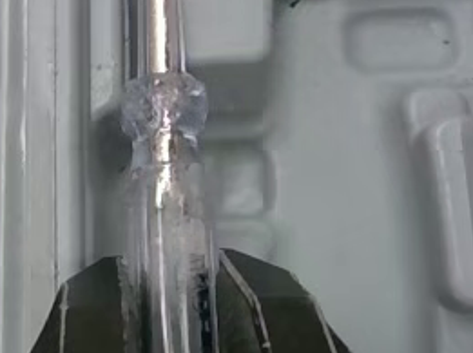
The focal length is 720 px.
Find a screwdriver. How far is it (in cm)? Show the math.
Location: (165, 105)
Edges: (132, 218), (206, 214)
Apparent size = √((206 - 132)² + (218 - 214)²) = 74 px
Physical size ≈ 1.0 cm
Depth = focal length × physical size / apparent size = 720 × 1.0 / 74 = 9.7 cm
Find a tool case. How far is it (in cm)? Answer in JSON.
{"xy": [455, 6], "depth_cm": 11.4}
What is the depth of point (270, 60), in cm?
11.2
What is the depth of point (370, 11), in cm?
11.5
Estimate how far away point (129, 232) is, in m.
0.101
